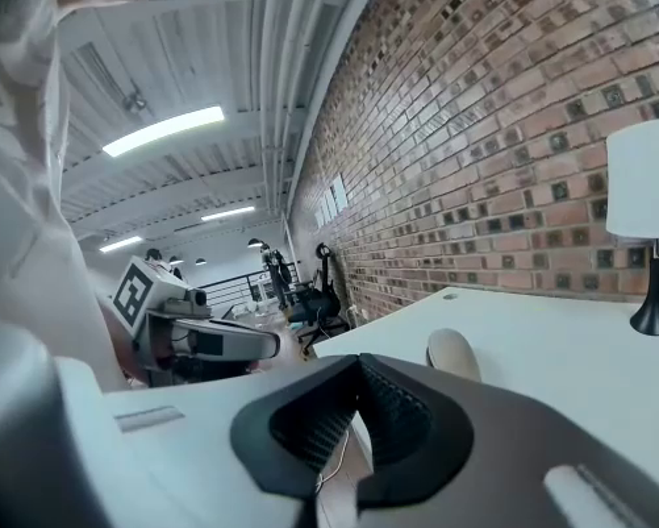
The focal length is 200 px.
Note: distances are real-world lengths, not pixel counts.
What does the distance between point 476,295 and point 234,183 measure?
4.03m

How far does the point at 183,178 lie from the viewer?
3.08 metres

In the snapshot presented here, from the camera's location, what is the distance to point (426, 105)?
569 mm

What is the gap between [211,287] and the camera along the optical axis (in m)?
4.06

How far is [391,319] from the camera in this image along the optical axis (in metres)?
0.62

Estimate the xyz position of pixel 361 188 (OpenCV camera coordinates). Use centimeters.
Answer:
(19.9, -49.1, 123.4)

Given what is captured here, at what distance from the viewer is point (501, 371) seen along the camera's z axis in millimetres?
242

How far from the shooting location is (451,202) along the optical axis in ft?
2.03

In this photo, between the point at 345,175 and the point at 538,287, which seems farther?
the point at 345,175

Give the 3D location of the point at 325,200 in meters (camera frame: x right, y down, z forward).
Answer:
(-0.049, -0.655, 2.016)

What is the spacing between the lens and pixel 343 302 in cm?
230.6

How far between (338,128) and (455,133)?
3.483 ft

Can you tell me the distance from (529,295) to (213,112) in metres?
2.21

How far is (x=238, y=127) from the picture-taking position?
2.05m

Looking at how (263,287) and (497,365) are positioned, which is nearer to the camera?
(497,365)

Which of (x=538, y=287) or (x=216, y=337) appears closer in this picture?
(x=216, y=337)

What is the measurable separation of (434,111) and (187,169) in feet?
12.36

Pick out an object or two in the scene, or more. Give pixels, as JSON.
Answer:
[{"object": "case", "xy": [453, 352]}]
